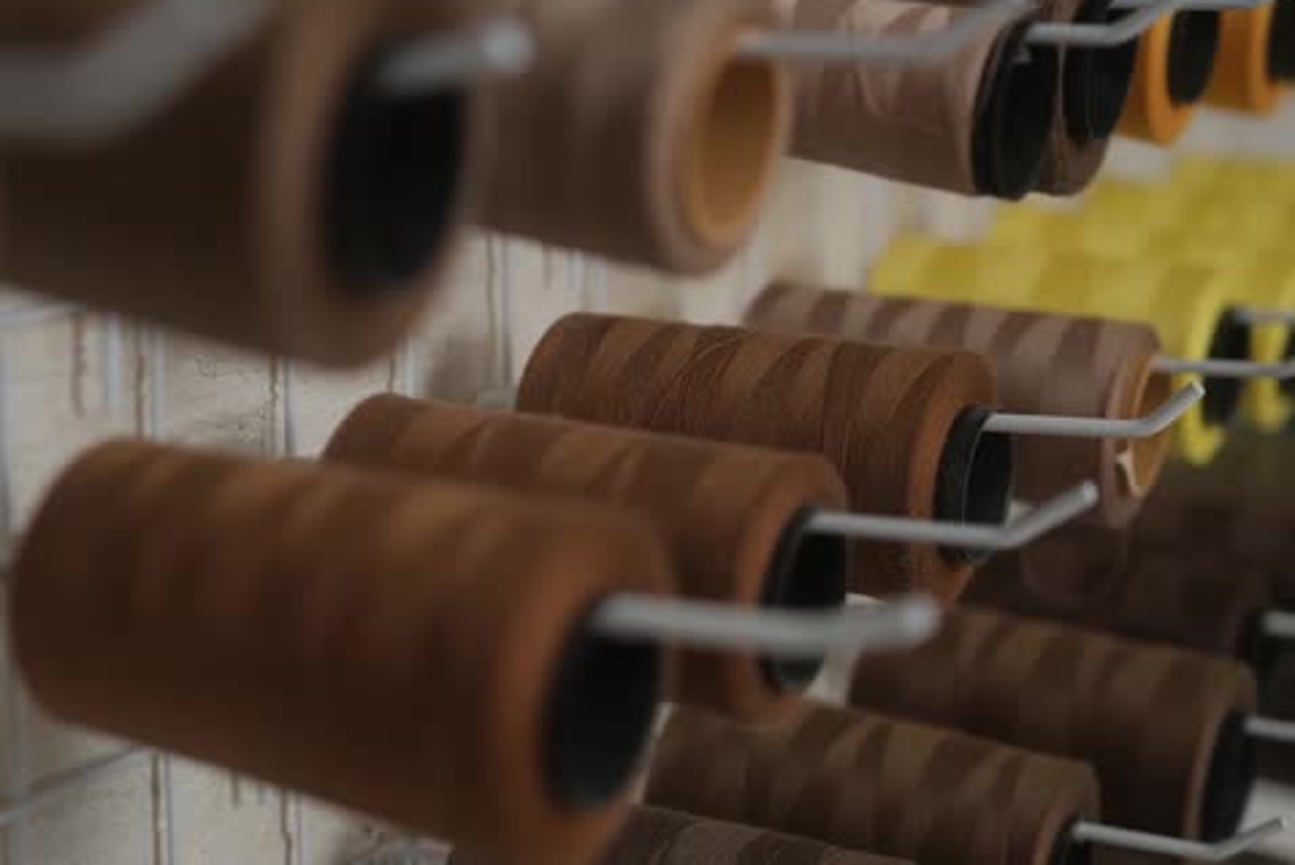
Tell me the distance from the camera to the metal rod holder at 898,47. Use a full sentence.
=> The metal rod holder at 898,47 sits 14.4 in from the camera.
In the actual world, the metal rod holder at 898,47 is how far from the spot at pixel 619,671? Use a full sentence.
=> The real-world distance between the metal rod holder at 898,47 and the spot at pixel 619,671 is approximately 3.2 in.
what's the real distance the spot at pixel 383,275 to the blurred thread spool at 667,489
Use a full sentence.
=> The actual distance between the spot at pixel 383,275 and the blurred thread spool at 667,489 is close to 3.9 in.
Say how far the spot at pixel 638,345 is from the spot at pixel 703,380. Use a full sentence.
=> In the real scene, the spot at pixel 638,345 and the spot at pixel 703,380 are separated by 0.5 in, point to point.
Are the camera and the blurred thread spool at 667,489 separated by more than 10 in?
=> Yes.
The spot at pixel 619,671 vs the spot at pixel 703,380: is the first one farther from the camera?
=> No.
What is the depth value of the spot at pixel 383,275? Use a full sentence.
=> The spot at pixel 383,275 has a depth from the camera of 12.7 in.
